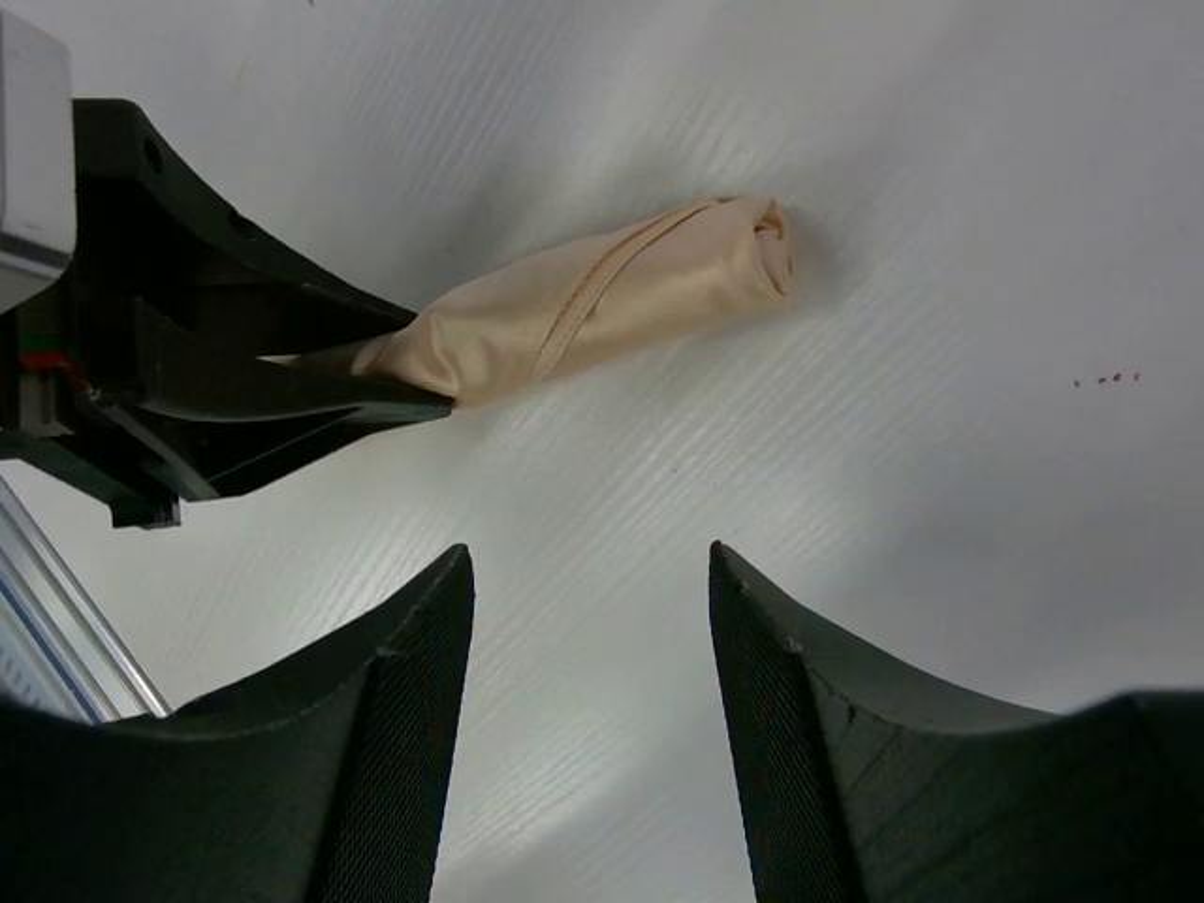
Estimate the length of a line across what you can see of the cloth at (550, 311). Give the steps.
Actual span ≈ 3.6 cm
Opposite edges: (533, 257), (570, 373)
Apparent span = √((570 − 533)² + (373 − 257)²) = 122 px
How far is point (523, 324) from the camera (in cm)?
21.5
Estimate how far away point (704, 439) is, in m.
0.23
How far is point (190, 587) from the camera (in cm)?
37.2
